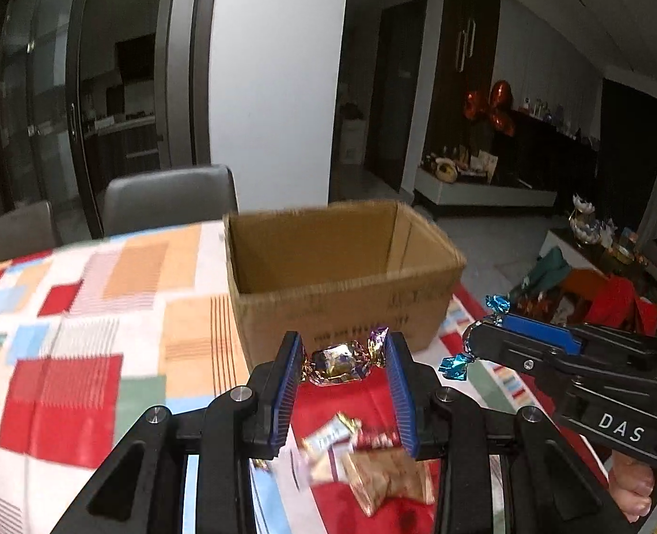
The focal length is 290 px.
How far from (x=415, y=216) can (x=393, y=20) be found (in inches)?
131.98

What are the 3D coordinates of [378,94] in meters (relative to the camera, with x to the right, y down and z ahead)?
(0.573, -2.054, 2.987)

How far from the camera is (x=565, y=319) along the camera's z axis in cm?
50.5

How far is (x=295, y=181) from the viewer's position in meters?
1.43

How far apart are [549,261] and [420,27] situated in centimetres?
266.8

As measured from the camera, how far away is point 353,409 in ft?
0.97

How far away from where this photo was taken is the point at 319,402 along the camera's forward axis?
0.30m

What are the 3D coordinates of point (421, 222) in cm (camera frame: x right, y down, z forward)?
(11.6, -5.5, 34.7)

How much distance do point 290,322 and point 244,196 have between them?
127.4 cm

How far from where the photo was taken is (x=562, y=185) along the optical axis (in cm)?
274.2

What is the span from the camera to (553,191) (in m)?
2.62

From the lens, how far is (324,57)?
1.08 meters

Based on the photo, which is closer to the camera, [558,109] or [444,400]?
[444,400]

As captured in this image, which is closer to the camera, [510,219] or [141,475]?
[141,475]

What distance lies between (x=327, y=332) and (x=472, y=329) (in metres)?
0.15

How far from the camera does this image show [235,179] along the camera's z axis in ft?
4.33

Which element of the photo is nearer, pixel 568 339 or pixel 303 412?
pixel 568 339

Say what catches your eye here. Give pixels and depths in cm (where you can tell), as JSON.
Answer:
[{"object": "open cardboard box", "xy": [342, 276]}, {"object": "cluttered red stand", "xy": [598, 295]}, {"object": "gold-and-purple foil candy", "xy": [340, 364], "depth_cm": 11.8}]
